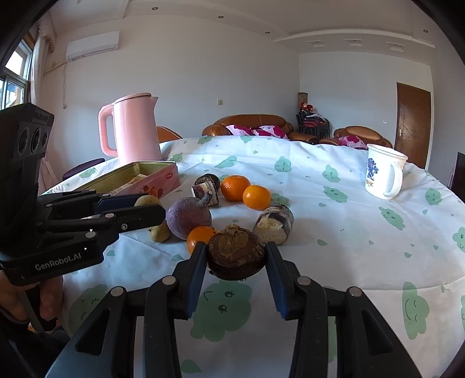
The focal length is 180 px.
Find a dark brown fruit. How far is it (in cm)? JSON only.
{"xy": [236, 253], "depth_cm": 10.4}
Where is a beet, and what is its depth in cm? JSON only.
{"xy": [189, 217], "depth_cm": 17.6}
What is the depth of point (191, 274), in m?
0.084
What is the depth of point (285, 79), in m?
3.476
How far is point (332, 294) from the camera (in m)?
0.068
